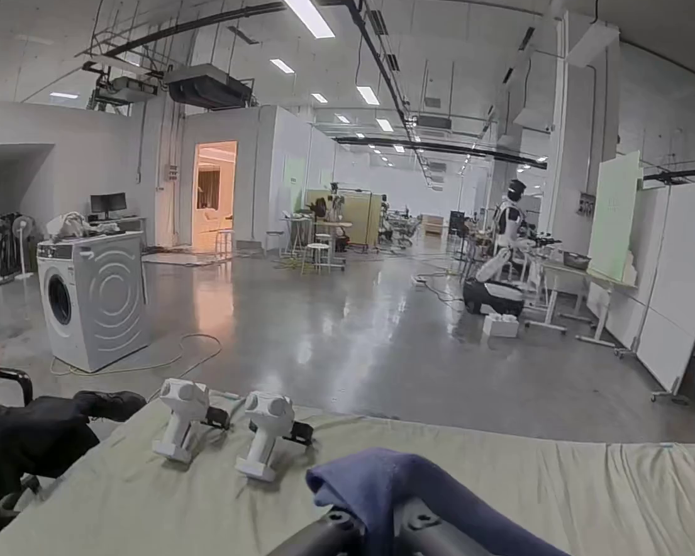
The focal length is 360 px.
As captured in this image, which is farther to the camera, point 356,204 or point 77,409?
point 356,204

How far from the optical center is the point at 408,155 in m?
6.72

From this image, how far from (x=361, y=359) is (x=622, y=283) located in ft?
9.01

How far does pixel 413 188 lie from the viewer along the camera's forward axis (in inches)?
267.61

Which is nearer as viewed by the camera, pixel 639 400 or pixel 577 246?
pixel 639 400

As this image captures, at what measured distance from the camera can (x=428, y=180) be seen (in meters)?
6.67

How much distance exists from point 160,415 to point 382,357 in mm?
1875

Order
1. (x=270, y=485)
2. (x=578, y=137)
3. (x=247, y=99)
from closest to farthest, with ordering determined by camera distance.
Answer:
(x=270, y=485)
(x=578, y=137)
(x=247, y=99)

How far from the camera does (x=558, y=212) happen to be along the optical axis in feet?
15.75

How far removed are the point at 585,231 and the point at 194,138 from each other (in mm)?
7231

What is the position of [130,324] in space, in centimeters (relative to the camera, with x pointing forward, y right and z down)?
(212.9, -146.3, 24.9)

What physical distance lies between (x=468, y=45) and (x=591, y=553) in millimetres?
7051

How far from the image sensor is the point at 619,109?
15.634 ft

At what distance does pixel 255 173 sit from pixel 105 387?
5.47m

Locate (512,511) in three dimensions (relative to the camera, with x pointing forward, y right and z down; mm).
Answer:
(572, 340, 473)

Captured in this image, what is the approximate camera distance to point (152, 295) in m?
3.80

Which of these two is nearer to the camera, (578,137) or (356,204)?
(578,137)

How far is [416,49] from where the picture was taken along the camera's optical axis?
19.087ft

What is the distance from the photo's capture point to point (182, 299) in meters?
3.70

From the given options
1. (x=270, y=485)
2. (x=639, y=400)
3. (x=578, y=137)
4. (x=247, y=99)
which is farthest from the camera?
(x=247, y=99)

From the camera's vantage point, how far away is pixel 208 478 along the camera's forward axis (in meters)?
0.65

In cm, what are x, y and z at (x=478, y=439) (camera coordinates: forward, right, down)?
(83.3, 34.6, 42.0)

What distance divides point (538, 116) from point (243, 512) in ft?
23.58
